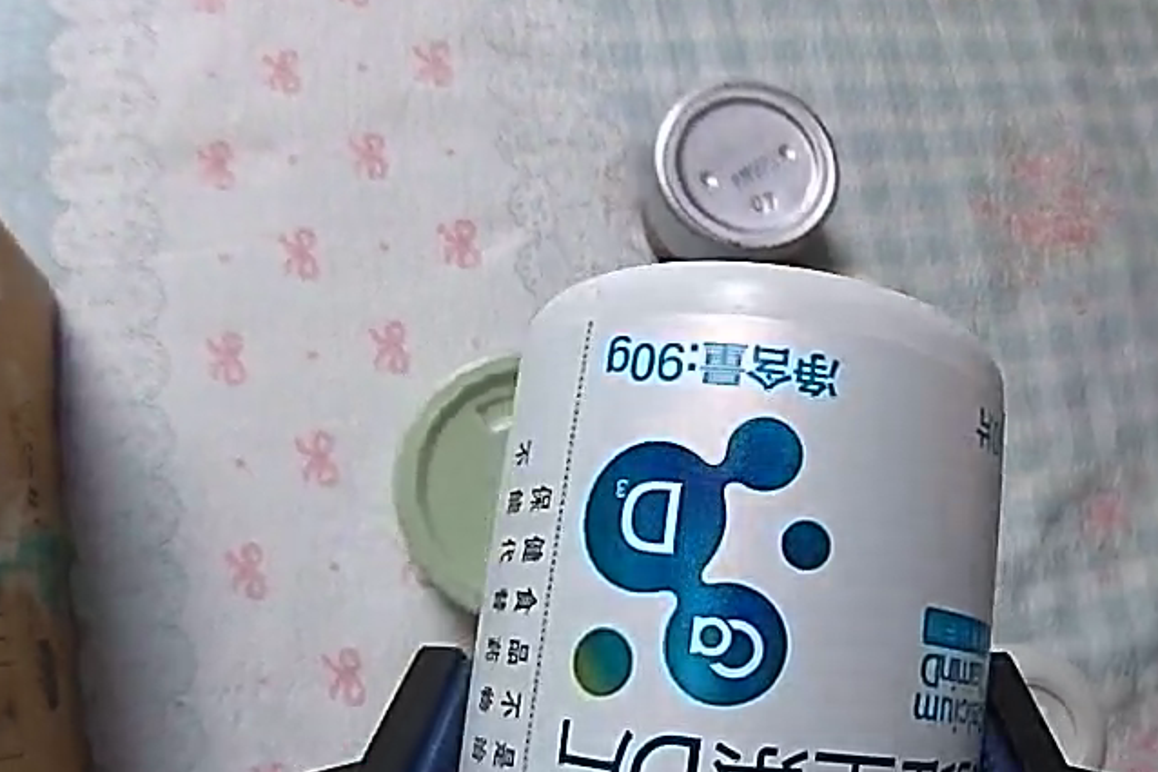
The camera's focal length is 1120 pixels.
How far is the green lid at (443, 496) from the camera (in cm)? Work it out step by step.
Real size ≈ 5.3 cm
Endpoints: (430, 581), (465, 369)
Apparent size = √((465 - 430)² + (581 - 369)²) = 215 px
Depth = focal length · real size / apparent size = 1120 · 5.3 / 215 = 27.6 cm
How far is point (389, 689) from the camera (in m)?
0.288
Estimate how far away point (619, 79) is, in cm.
34.7
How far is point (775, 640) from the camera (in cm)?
8.4
